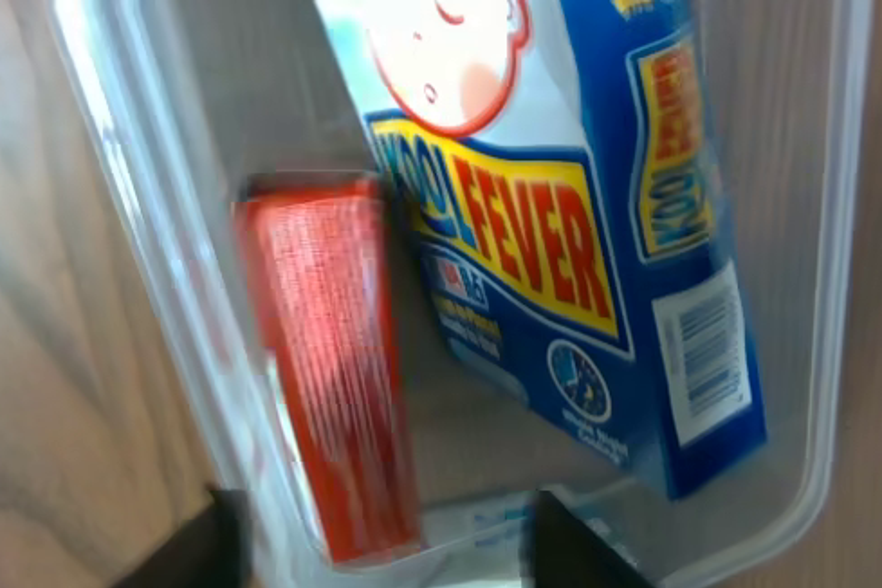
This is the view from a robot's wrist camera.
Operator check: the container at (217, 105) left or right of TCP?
left
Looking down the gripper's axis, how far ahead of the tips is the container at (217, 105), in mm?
113mm
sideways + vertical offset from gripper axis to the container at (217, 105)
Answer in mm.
51mm to the left / 58mm up
